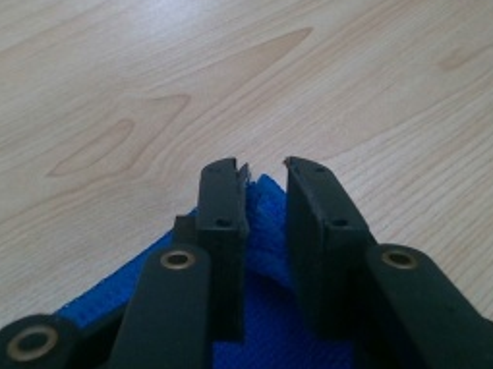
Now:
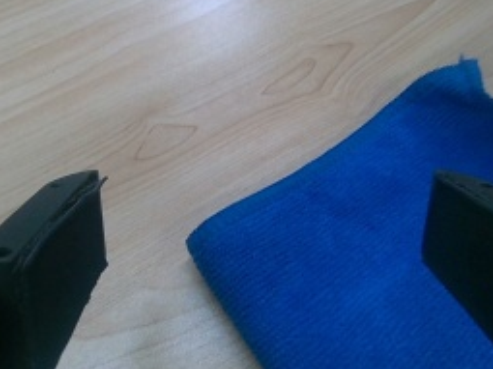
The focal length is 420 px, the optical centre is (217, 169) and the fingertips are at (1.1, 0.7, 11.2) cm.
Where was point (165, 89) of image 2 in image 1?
out of view
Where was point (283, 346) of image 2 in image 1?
out of view
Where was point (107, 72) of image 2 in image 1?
out of view
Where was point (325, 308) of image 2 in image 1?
out of view
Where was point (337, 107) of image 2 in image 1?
[149, 194]
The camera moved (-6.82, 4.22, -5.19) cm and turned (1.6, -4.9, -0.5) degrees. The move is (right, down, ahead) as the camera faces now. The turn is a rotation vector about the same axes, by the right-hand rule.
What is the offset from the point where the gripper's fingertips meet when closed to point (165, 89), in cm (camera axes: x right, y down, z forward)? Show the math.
Same point in image 1: out of view, so can't triangulate
Depth ≈ 20.2 cm
Right of the camera = (x - centre x) × depth / focal length = (165 - 217) × 20.2 / 420 = -2.5 cm
Down from the camera = (y - centre y) × depth / focal length = (89 - 169) × 20.2 / 420 = -3.8 cm
From the fingertips = (right, down, depth) - fingertips = (-2.5, -3.8, 20.2) - (1.1, 0.7, 11.2) = (-3.6, -4.5, 9.0) cm
Would the fingertips close on that exact spot? no
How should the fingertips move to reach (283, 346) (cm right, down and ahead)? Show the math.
Same point in image 1: out of view, so can't triangulate
Depth ≈ 13.5 cm
Right of the camera = (x - centre x) × depth / focal length = (283 - 217) × 13.5 / 420 = 2.1 cm
Down from the camera = (y - centre y) × depth / focal length = (346 - 169) × 13.5 / 420 = 5.7 cm
From the fingertips = (right, down, depth) - fingertips = (2.1, 5.7, 13.5) - (1.1, 0.7, 11.2) = (1.0, 5.0, 2.3) cm
Would the fingertips close on that exact spot? no
